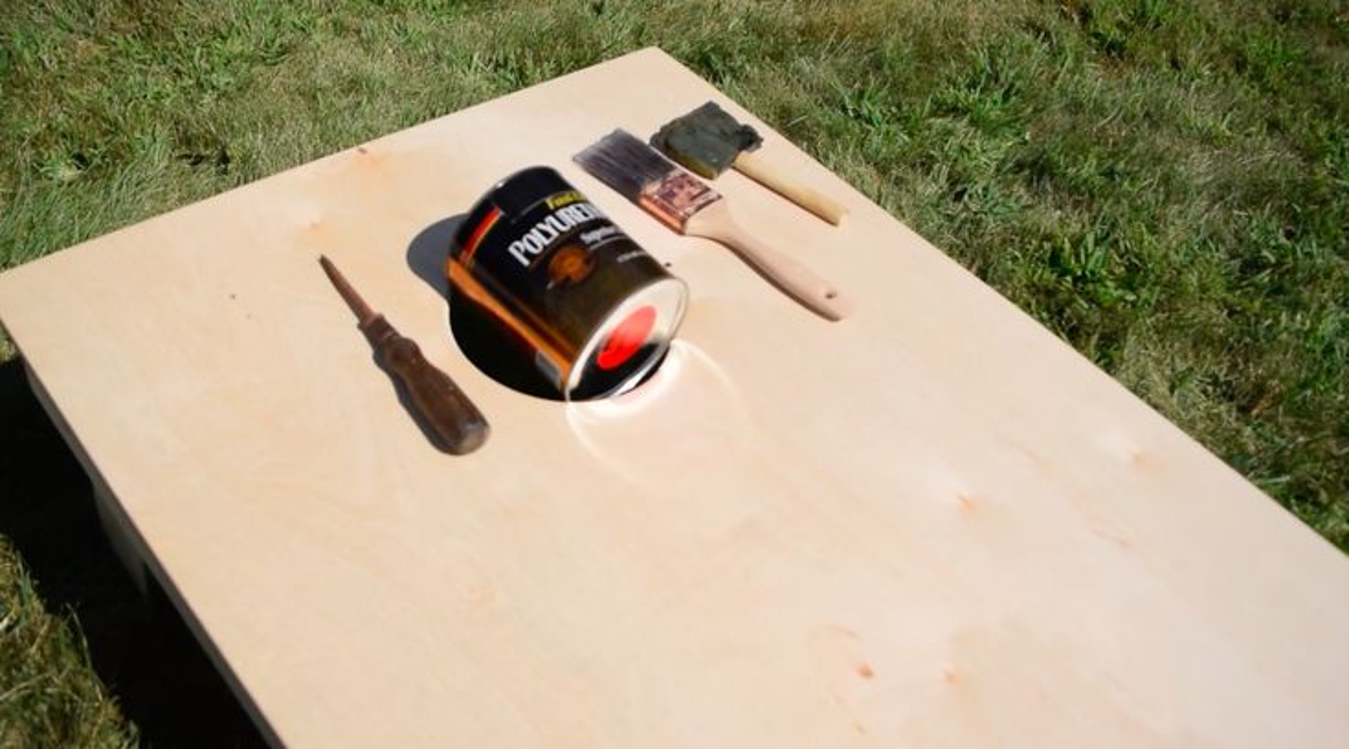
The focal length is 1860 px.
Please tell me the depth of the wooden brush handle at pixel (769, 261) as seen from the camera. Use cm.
about 128.5 cm
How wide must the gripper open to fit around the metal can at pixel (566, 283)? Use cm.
about 9.3 cm
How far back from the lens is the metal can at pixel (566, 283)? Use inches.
about 44.8 in
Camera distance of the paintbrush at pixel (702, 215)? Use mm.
about 1307 mm
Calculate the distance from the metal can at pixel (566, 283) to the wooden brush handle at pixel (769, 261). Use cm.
about 19.9 cm
